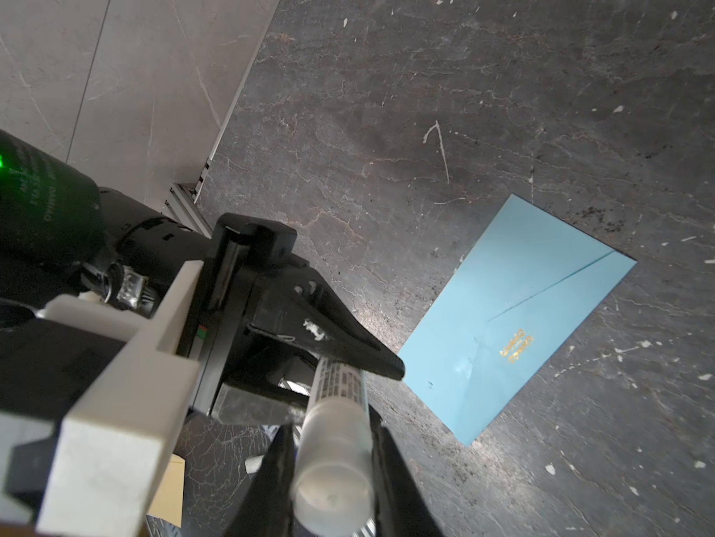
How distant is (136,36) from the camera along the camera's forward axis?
0.439 meters

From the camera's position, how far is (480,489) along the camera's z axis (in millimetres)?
316

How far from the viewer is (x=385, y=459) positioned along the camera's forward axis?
7.6cm

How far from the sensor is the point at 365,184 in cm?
38.9

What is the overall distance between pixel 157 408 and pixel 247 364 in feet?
0.287

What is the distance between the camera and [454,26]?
0.340 meters

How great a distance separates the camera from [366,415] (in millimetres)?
103

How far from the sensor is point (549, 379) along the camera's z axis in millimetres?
291

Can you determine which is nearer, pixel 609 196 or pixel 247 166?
pixel 609 196

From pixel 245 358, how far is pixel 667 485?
33.6cm

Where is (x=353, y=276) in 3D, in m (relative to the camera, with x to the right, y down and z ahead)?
(-0.008, 0.011, 0.393)

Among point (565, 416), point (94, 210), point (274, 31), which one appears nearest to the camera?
point (94, 210)

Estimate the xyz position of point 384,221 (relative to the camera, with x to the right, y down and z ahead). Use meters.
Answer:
(0.030, -0.054, 0.374)

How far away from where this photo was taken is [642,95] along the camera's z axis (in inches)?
10.46

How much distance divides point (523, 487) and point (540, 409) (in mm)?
73

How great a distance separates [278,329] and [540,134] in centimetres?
30.3

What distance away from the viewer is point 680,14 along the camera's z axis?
25.7 cm

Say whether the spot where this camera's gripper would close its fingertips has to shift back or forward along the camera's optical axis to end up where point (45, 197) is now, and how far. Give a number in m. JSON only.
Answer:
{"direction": "forward", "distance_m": 0.019}

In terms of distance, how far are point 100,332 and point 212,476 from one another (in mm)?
576

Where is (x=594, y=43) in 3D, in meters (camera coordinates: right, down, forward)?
(0.207, -0.185, 0.281)

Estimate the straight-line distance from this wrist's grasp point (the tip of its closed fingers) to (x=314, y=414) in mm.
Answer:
10

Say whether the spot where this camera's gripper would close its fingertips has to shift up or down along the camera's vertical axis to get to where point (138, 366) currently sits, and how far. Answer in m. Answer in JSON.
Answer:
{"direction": "up", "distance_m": 0.027}

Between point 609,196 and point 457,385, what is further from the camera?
point 457,385

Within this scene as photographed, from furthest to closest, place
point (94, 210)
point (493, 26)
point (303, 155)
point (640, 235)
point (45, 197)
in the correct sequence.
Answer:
point (303, 155) → point (493, 26) → point (640, 235) → point (94, 210) → point (45, 197)

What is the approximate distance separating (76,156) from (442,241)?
60.9 centimetres

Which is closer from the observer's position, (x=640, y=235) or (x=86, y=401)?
(x=86, y=401)

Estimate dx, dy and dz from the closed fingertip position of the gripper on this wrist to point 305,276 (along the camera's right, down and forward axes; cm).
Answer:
(-2.2, -4.6, 7.2)
